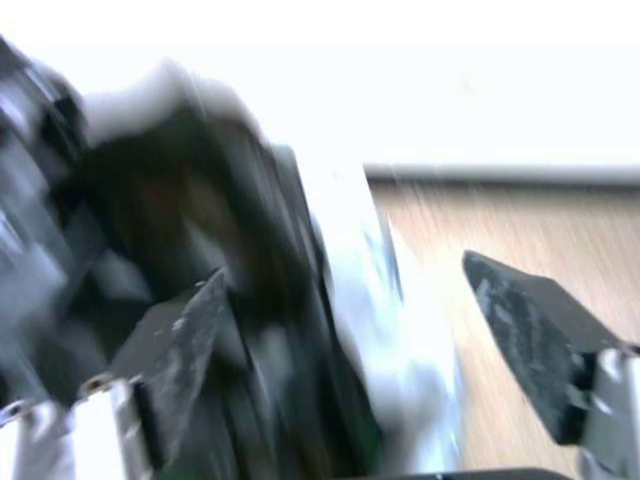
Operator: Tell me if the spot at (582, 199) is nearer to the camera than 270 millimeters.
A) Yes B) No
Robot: B
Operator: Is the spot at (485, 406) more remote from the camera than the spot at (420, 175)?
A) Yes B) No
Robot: B
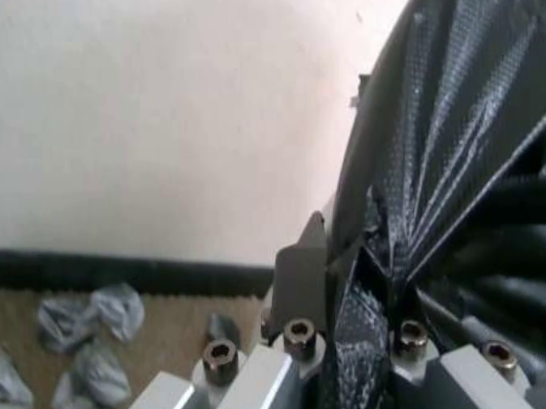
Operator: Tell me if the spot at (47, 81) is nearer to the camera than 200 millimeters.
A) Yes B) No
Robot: B
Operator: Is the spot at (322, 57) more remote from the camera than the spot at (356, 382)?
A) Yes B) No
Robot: A
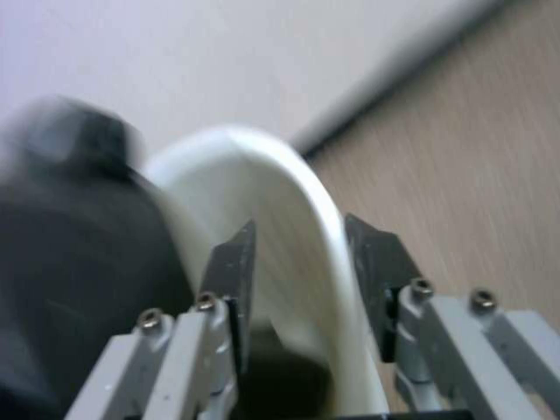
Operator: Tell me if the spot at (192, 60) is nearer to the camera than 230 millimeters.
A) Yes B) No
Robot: B
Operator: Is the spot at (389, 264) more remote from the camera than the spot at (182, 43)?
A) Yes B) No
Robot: B
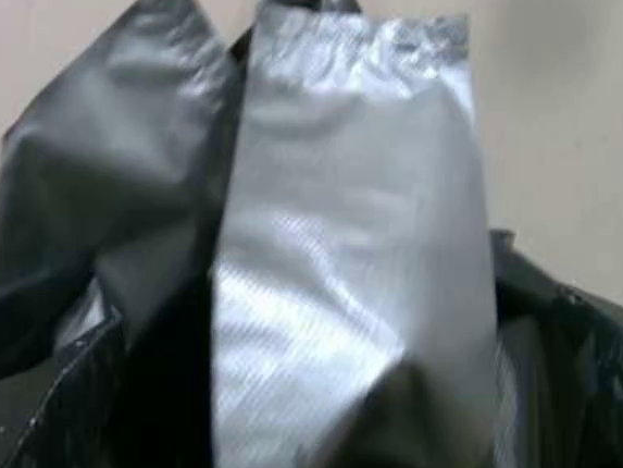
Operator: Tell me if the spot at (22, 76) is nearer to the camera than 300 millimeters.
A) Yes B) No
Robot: B
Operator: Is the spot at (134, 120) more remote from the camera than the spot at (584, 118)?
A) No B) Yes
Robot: A
